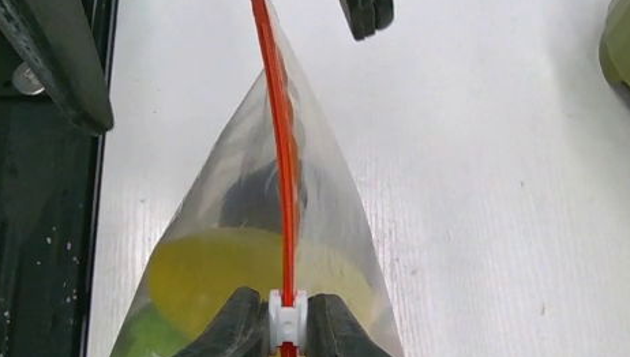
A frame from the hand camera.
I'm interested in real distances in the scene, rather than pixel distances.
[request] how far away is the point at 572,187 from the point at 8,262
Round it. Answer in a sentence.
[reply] In the real scene, the point at 8,262 and the point at 572,187 are separated by 40 cm, point to point.
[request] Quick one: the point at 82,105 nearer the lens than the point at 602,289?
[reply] Yep.
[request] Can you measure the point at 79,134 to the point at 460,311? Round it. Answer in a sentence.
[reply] The actual distance between the point at 79,134 and the point at 460,311 is close to 30 cm.
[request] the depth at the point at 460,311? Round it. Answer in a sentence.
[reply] Measured from the camera, the point at 460,311 is 39 cm away.
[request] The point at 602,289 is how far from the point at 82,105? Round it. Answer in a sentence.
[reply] Taking depth into account, the point at 82,105 and the point at 602,289 are 38 cm apart.
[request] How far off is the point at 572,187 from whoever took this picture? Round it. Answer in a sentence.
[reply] Looking through the camera, the point at 572,187 is about 43 cm away.
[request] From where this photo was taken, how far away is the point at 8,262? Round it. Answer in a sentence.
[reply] The camera is separated from the point at 8,262 by 39 cm.
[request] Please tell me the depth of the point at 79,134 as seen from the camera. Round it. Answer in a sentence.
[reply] From the lens, the point at 79,134 is about 43 cm away.
